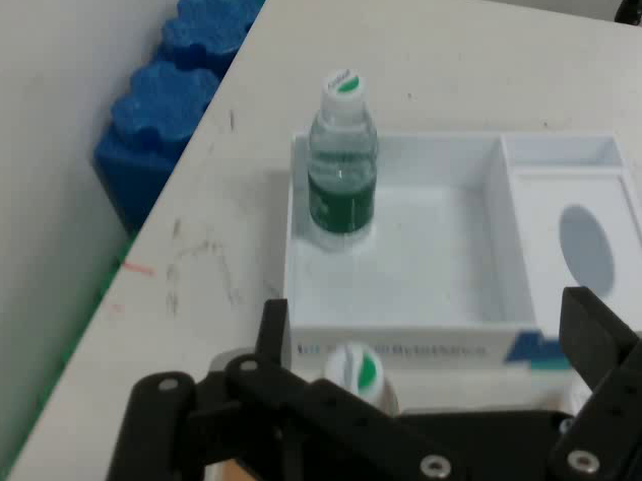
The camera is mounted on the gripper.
camera to the point at (531, 224) distance pls -> ~0.522 m
camera to the point at (390, 155) distance pls -> ~0.588 m
camera to the point at (153, 16) distance pls -> ~0.833 m
camera to the point at (17, 352) distance pls -> ~0.708 m
camera to the point at (365, 162) distance pls -> ~0.487 m
camera to the point at (333, 281) distance pls -> ~0.570 m
